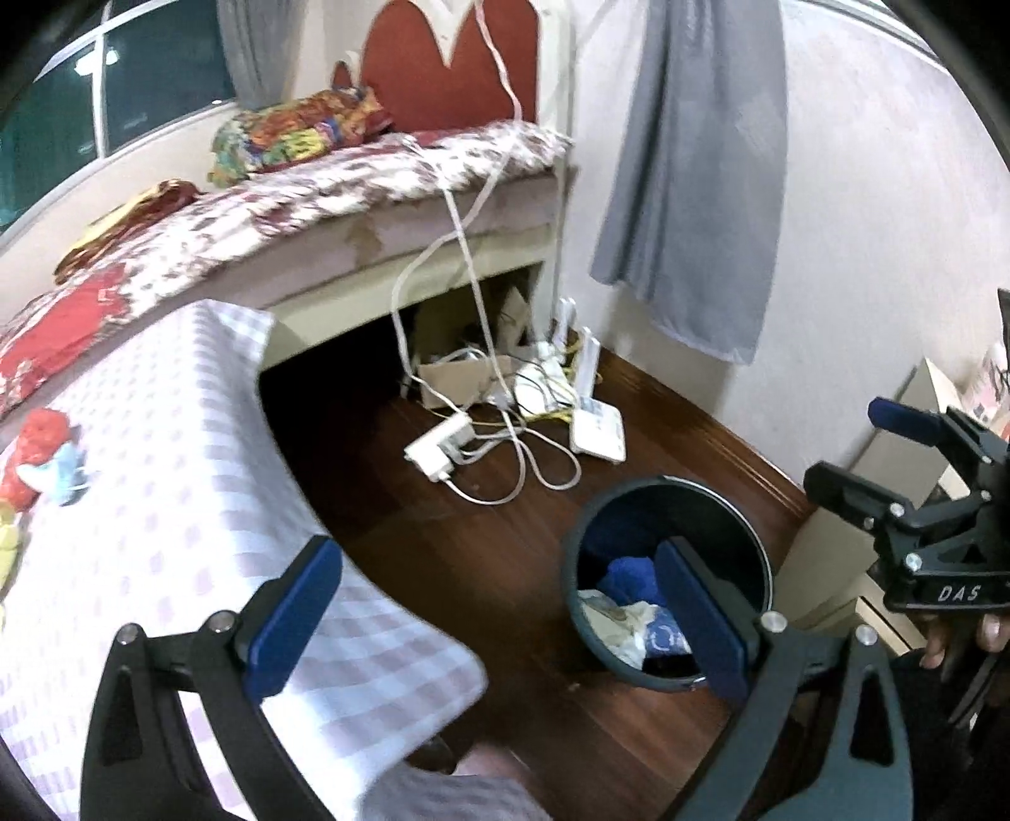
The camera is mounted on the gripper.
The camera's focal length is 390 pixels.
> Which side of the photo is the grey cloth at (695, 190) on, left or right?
right
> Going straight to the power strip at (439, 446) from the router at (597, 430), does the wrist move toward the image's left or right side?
left
